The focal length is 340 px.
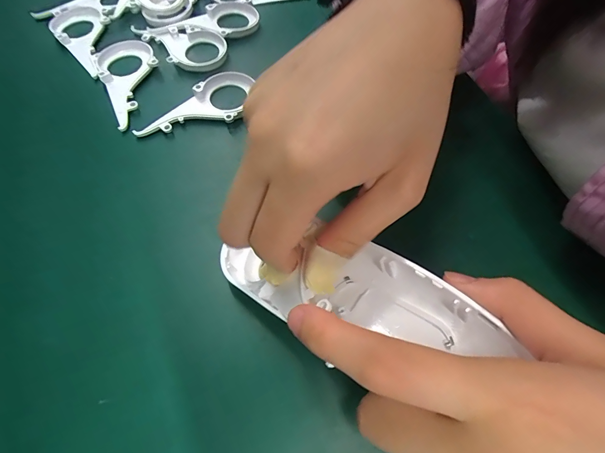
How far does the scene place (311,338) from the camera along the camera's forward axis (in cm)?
12.1

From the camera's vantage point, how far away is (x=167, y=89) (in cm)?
28.8

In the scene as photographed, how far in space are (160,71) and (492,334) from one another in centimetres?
29.8

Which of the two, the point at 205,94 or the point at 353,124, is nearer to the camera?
the point at 353,124

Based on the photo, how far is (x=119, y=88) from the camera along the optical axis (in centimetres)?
28.5

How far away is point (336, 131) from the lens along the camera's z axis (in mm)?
114

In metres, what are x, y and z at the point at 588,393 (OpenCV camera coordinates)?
(0.079, 0.046, 0.094)

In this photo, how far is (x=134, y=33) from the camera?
311 millimetres

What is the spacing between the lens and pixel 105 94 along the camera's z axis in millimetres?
281

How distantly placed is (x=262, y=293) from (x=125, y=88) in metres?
0.232

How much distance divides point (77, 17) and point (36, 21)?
3.7cm

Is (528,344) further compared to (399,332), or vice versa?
(399,332)

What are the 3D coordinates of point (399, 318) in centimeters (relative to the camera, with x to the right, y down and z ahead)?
(4.5, 4.3, 16.0)

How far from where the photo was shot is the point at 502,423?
0.094m

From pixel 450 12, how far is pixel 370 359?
0.442 ft

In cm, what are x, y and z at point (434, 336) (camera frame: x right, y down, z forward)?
(5.9, 4.9, 15.3)

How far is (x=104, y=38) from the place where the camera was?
0.992 feet

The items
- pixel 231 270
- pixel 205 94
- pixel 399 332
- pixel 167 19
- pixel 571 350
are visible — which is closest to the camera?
pixel 571 350

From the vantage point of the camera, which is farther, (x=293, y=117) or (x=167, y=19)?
(x=167, y=19)

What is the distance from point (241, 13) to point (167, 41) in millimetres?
73

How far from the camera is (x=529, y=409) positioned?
0.094m

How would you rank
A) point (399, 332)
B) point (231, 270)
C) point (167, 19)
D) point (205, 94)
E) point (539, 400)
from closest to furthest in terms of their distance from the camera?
point (539, 400) → point (399, 332) → point (231, 270) → point (205, 94) → point (167, 19)

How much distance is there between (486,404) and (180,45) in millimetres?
351
